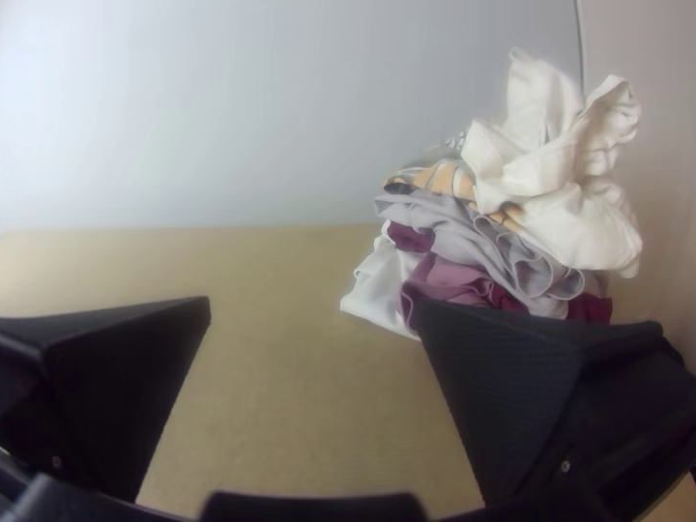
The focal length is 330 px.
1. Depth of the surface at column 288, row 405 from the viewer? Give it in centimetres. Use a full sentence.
From where the picture was taken, the surface at column 288, row 405 is about 23.6 centimetres away.
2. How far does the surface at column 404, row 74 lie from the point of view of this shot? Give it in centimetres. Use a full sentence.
The surface at column 404, row 74 sits 54.9 centimetres from the camera.
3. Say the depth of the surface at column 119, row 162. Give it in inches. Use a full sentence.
Measured from the camera, the surface at column 119, row 162 is 24.4 inches away.
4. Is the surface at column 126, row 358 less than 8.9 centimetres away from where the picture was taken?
yes
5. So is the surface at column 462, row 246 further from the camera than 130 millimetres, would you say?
yes
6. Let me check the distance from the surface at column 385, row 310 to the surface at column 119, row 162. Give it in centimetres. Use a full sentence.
A string stretched from the surface at column 385, row 310 to the surface at column 119, row 162 would measure 70.0 centimetres.
